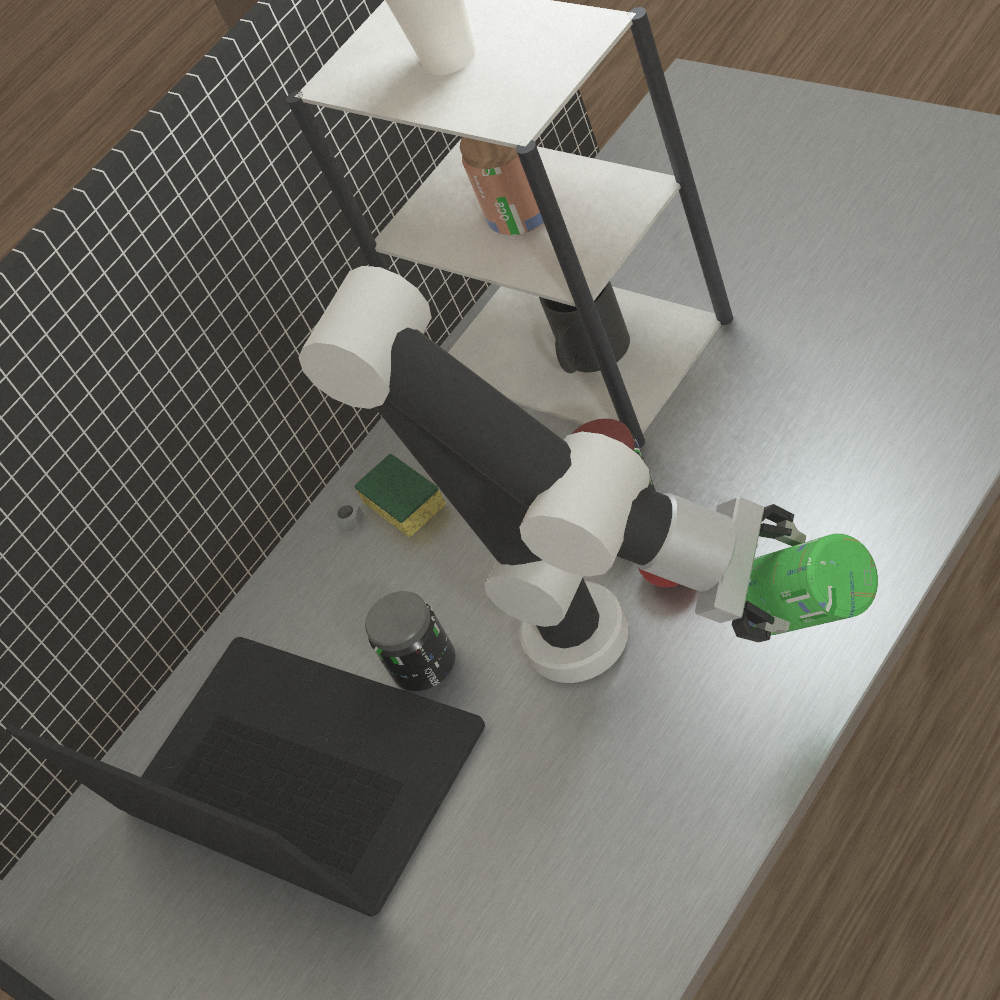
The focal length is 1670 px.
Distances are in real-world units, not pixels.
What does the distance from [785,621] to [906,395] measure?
476 mm

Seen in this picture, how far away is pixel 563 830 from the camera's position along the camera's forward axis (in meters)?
1.69

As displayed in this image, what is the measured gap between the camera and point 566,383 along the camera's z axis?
207.5 centimetres

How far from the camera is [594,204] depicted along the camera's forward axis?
75.47 inches

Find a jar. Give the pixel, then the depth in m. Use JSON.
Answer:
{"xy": [814, 581], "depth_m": 1.486}

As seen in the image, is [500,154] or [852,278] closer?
[500,154]

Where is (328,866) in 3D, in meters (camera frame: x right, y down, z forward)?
(-0.178, 0.380, 1.735)

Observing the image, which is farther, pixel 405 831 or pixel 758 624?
pixel 405 831

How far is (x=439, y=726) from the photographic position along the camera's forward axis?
1.80 metres

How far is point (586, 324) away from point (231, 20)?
259.9 cm

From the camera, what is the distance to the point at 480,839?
1714mm

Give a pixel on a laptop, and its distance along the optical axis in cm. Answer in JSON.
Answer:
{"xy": [294, 772], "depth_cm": 182.2}

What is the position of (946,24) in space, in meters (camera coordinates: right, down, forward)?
(0.979, -1.043, 3.667)

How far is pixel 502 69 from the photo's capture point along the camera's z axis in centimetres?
174.2

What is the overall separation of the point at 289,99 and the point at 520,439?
0.58 meters

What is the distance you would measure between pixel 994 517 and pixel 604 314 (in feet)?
3.65

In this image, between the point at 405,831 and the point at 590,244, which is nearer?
the point at 405,831

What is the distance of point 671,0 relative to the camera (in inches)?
158.77

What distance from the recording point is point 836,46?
3.73m
